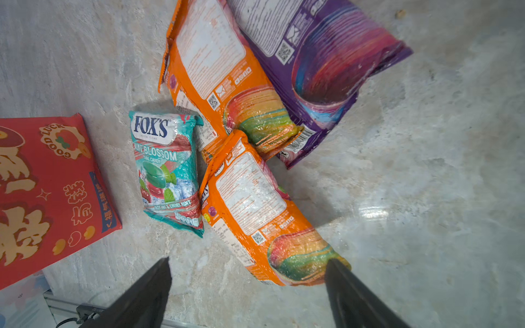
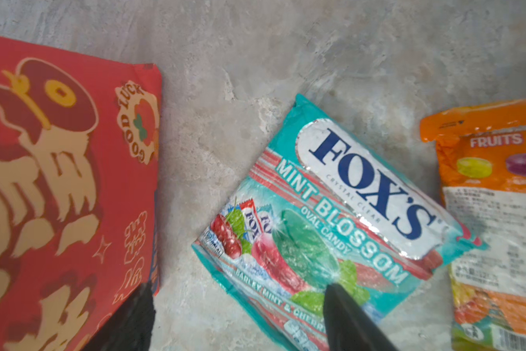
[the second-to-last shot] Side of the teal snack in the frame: left.
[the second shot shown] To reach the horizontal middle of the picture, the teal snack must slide left.
